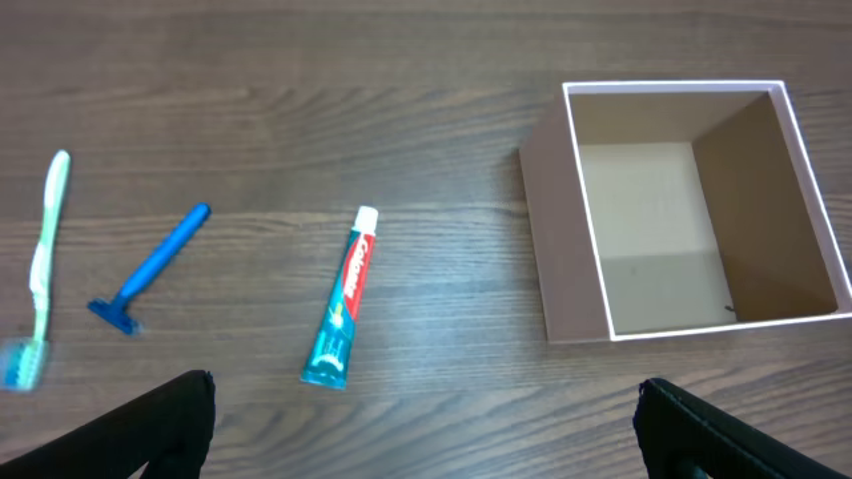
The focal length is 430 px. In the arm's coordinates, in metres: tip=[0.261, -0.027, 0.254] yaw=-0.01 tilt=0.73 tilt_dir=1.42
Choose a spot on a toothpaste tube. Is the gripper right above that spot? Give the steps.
Toothpaste tube: pixel (344, 298)
Where the gripper would land: (383, 368)
Offset right in the image ≈ -0.035 m
Offset up in the image ≈ 0.053 m
Image right, in the arm's axes = (cos(yaw), sin(yaw)) = (cos(-0.01), sin(-0.01)) = (1.000, -0.010)
Image up, in the arm's axes = (-sin(yaw), cos(yaw)) = (0.010, 1.000)
Move = offset right × image right + offset up × image up = -0.035 × (1.000, -0.010) + 0.053 × (0.010, 1.000) = (-0.034, 0.053) m
Target = tip + move = (0.261, -0.027) + (-0.034, 0.053) = (0.227, 0.026) m
Length of the move = √((-0.034)² + 0.053²) = 0.063 m
Lined up (within 0.02 m)? 0.063 ≥ 0.02, so no
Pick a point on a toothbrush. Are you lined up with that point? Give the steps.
Toothbrush: pixel (44, 253)
Where the gripper would land: (383, 368)
Offset right in the image ≈ -0.270 m
Offset up in the image ≈ 0.082 m
Image right, in the arm's axes = (cos(yaw), sin(yaw)) = (cos(-0.01), sin(-0.01)) = (1.000, -0.010)
Image up, in the arm's axes = (-sin(yaw), cos(yaw)) = (0.010, 1.000)
Move = offset right × image right + offset up × image up = -0.270 × (1.000, -0.010) + 0.082 × (0.010, 1.000) = (-0.269, 0.085) m
Target = tip + move = (0.261, -0.027) + (-0.269, 0.085) = (-0.008, 0.058) m
Length of the move = √((-0.269)² + 0.085²) = 0.282 m
Lined up (within 0.02 m)? 0.282 ≥ 0.02, so no
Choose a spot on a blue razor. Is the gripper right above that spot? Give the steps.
Blue razor: pixel (148, 266)
Where the gripper would land: (383, 368)
Offset right in the image ≈ -0.186 m
Offset up in the image ≈ 0.073 m
Image right, in the arm's axes = (cos(yaw), sin(yaw)) = (cos(-0.01), sin(-0.01)) = (1.000, -0.010)
Image up, in the arm's axes = (-sin(yaw), cos(yaw)) = (0.010, 1.000)
Move = offset right × image right + offset up × image up = -0.186 × (1.000, -0.010) + 0.073 × (0.010, 1.000) = (-0.185, 0.075) m
Target = tip + move = (0.261, -0.027) + (-0.185, 0.075) = (0.076, 0.048) m
Length of the move = √((-0.185)² + 0.075²) = 0.200 m
Lined up (within 0.02 m)? 0.200 ≥ 0.02, so no
